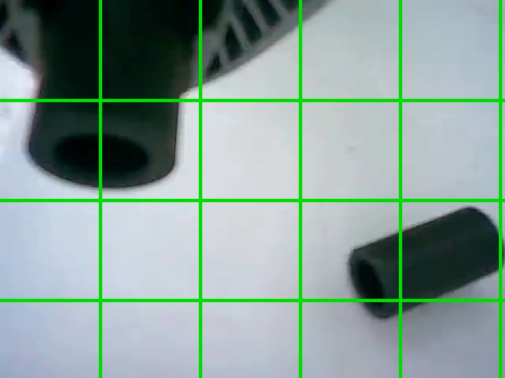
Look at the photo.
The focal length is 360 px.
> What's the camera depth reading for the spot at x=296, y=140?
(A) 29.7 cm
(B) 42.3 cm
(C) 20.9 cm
C
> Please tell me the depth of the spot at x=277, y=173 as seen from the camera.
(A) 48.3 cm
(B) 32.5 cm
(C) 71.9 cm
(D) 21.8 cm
D
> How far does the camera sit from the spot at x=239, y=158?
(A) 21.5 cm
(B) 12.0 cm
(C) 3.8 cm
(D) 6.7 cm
A
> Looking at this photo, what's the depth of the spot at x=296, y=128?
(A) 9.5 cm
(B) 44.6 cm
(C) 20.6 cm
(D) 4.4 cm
C
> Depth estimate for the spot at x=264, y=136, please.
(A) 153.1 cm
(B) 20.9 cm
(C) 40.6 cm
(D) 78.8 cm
B
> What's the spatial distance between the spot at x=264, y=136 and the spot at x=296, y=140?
1.8 cm
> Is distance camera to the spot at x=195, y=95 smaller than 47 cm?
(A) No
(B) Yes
B
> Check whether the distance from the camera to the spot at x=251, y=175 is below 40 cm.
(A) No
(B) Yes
B
